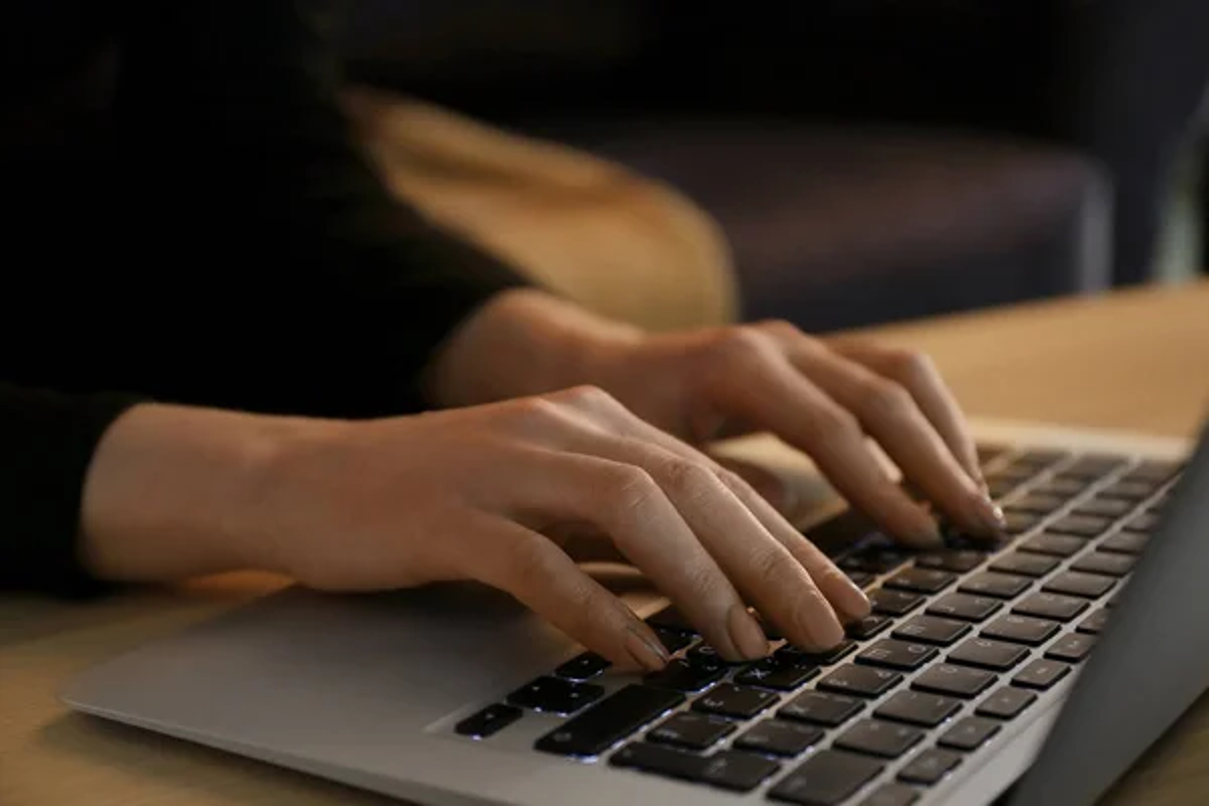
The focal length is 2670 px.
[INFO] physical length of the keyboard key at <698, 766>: 3 cm
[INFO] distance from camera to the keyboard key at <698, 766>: 52 cm
